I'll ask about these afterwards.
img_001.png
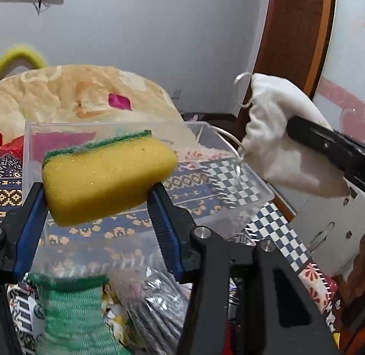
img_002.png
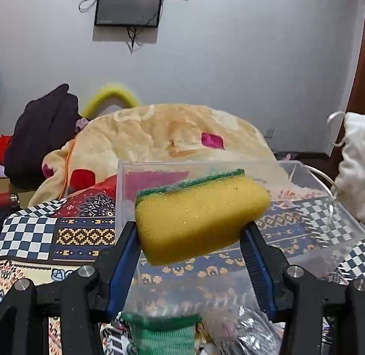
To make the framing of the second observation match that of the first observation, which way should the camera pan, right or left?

right

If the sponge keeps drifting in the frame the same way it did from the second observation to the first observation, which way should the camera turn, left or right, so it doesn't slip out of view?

left

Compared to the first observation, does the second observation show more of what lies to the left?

yes

